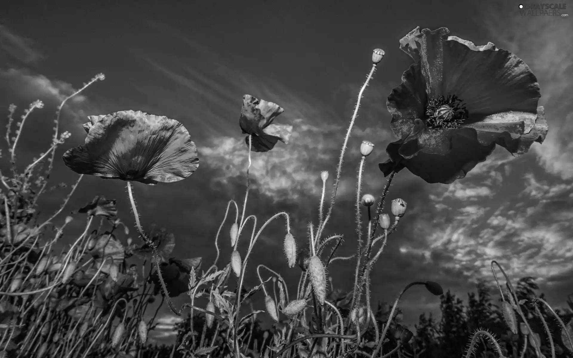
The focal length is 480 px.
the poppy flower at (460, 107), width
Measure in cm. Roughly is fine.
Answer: Probably around 8 cm.
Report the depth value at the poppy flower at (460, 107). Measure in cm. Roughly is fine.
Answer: It's about 23 cm away.
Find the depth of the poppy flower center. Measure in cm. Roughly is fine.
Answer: Roughly 22 cm from the viewpoint.
